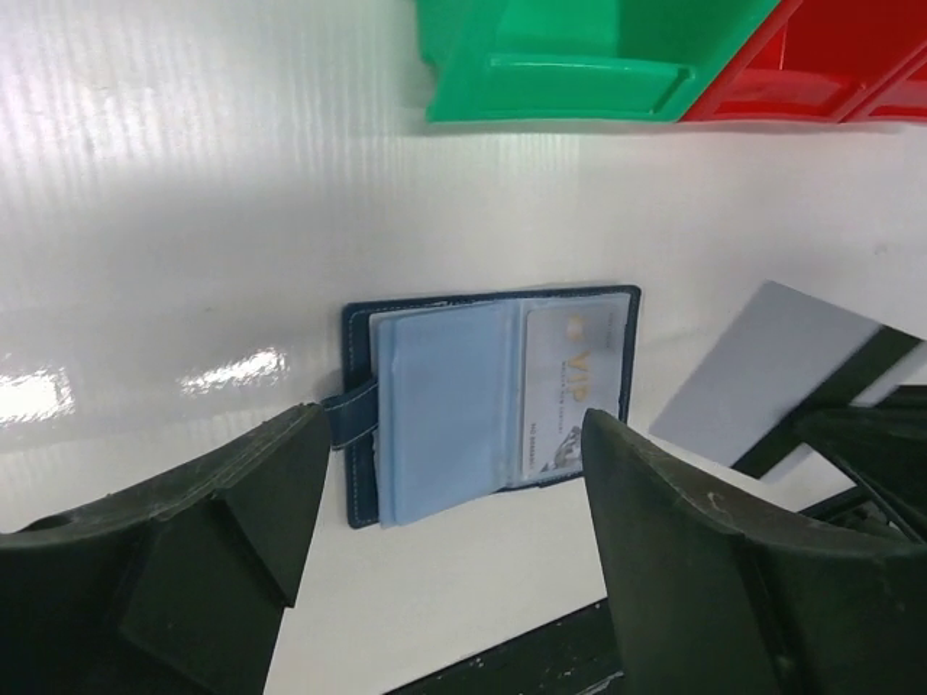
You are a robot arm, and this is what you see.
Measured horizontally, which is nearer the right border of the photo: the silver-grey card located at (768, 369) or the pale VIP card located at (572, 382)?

The silver-grey card.

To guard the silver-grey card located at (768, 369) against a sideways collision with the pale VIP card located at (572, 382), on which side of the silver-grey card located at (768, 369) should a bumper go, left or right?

Left.

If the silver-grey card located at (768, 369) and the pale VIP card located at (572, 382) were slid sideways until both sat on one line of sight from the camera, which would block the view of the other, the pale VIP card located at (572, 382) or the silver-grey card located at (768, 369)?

The silver-grey card.

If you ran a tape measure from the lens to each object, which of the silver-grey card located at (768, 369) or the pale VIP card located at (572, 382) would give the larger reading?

The pale VIP card.

